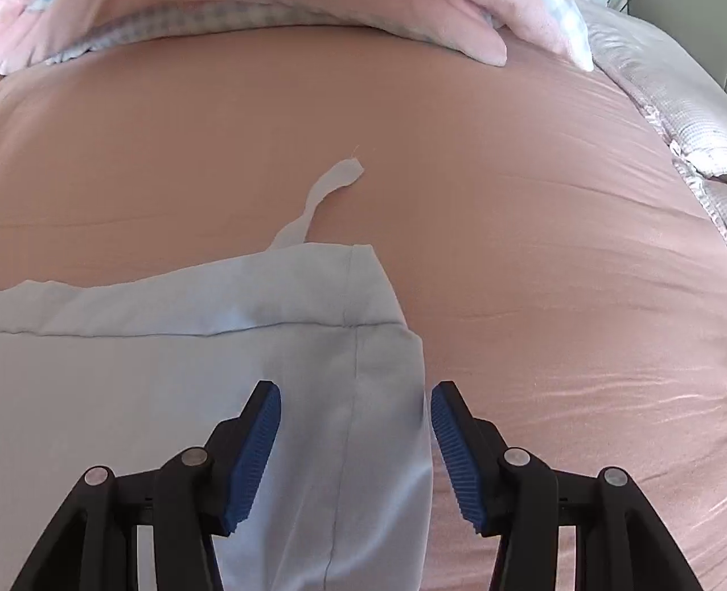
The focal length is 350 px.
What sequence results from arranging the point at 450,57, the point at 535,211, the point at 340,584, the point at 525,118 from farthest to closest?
the point at 450,57 > the point at 525,118 > the point at 535,211 > the point at 340,584

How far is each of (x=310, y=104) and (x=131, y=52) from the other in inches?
14.28

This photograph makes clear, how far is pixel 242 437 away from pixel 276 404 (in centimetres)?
2.9

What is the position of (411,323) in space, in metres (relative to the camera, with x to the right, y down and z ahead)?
(0.021, 0.013, 0.154)

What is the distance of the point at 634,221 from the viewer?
19.7 cm

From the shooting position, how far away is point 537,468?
0.07 meters

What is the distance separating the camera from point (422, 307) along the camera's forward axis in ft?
0.52

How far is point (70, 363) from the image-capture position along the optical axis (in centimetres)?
12.9

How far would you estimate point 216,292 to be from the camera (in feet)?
0.48

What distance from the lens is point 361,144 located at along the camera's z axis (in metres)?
0.21

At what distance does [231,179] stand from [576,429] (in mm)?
229

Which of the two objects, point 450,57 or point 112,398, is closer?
point 112,398

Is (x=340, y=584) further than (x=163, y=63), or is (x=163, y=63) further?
(x=163, y=63)

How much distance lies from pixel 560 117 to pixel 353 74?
0.19m

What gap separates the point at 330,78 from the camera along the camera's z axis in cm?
25.3

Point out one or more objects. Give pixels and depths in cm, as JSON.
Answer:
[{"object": "pink bedsheet", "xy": [530, 186], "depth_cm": 20.1}]

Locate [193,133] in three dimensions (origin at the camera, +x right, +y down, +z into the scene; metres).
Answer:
(-0.125, -0.120, 0.218)

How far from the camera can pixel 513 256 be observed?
17.4 cm
